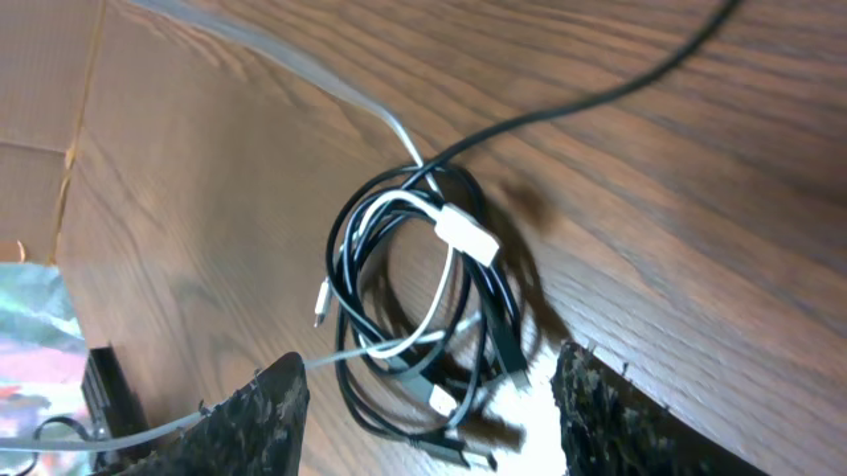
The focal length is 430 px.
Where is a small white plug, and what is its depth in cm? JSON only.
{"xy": [459, 230], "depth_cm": 17.4}
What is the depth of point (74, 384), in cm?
92.2
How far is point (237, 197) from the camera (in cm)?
36.0
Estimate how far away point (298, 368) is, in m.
0.089
